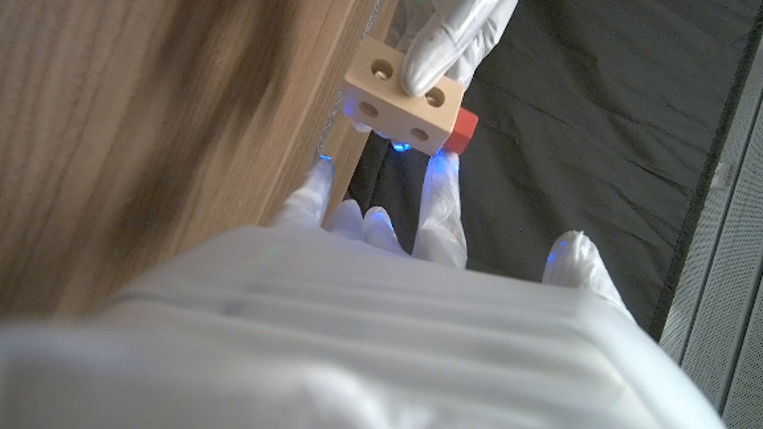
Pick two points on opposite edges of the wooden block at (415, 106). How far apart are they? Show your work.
Physical size: about 5.0 cm
Edges: (348, 71), (454, 126)
Apparent size = sqrt((454 - 348)^2 + (126 - 71)^2) = 119 px
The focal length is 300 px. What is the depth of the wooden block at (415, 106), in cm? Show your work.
Distance = focal length * physical size / apparent size = 300 * 5.0 / 119 = 12.6 cm
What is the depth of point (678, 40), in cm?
75.1
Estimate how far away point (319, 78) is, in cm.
35.6
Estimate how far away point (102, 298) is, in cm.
19.0
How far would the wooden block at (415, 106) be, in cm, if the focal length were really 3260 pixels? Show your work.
Distance = focal length * physical size / apparent size = 3260 * 5.0 / 119 = 137.0 cm
